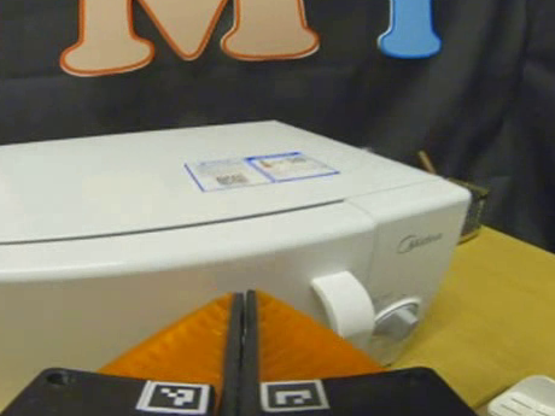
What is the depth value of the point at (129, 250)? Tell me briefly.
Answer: Depth: 138 mm.
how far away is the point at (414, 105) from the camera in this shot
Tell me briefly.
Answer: Roughly 646 mm.
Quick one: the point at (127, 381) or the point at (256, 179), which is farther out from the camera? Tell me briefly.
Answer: The point at (256, 179), by depth.
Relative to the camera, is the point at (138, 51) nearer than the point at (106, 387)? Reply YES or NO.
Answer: NO
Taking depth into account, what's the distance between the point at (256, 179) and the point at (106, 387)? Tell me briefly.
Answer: Roughly 163 mm in a straight line.
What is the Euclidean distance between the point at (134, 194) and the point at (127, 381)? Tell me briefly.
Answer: They're about 135 mm apart.
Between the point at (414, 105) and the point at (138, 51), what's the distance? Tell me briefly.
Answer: About 482 mm, straight-line.
